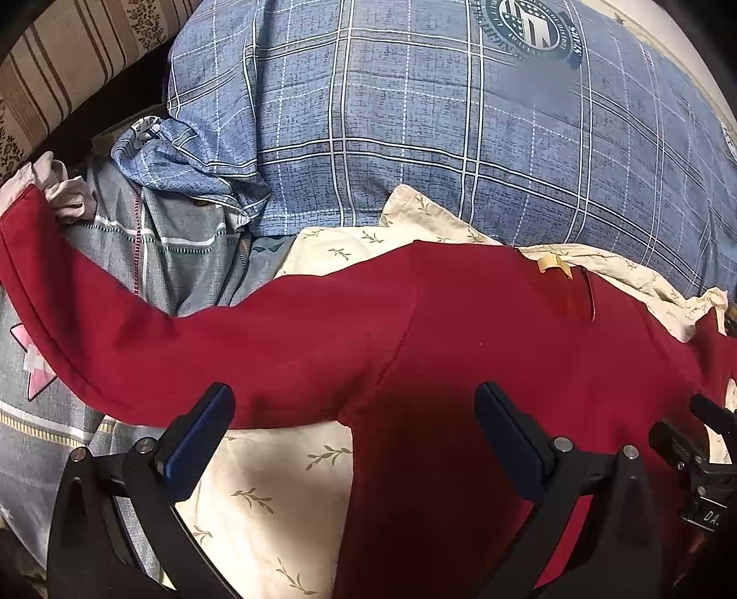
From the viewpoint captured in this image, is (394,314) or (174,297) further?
(174,297)

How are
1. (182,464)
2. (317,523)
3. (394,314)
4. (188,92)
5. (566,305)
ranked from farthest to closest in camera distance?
1. (188,92)
2. (566,305)
3. (394,314)
4. (317,523)
5. (182,464)

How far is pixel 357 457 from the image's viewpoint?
12.7cm

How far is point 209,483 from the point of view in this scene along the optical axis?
0.420ft

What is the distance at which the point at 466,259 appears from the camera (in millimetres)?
245

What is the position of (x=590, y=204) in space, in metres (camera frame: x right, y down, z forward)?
(0.288, -0.121, 0.244)

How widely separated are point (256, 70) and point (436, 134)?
23.5cm

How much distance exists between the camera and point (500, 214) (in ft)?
0.932

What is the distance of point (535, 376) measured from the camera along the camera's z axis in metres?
0.158

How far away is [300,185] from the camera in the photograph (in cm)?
31.6

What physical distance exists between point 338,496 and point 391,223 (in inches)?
10.25

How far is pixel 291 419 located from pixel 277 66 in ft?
1.270

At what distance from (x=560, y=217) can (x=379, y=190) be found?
0.730 feet

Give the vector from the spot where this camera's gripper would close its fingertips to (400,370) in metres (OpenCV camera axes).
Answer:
(0.026, 0.004, 0.027)

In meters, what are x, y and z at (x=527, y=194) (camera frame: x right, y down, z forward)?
(0.195, -0.123, 0.264)

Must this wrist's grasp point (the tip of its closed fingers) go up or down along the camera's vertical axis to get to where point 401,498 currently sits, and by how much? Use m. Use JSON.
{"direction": "down", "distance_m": 0.060}

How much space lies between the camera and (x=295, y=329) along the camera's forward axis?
0.178 metres

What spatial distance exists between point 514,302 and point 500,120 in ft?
0.676

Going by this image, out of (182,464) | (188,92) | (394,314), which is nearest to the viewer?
(182,464)

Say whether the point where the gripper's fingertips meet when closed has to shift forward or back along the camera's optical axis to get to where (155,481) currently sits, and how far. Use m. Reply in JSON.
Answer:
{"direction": "back", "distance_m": 0.081}

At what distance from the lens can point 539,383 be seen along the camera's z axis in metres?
0.155

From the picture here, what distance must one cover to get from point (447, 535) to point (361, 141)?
0.341 m

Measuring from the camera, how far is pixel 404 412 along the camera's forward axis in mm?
141

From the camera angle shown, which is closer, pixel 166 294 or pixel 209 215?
pixel 166 294

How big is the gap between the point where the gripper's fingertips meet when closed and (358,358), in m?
0.026

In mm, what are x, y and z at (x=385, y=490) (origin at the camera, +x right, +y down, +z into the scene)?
(14, 91, 115)

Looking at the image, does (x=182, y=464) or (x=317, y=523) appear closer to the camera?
(x=182, y=464)
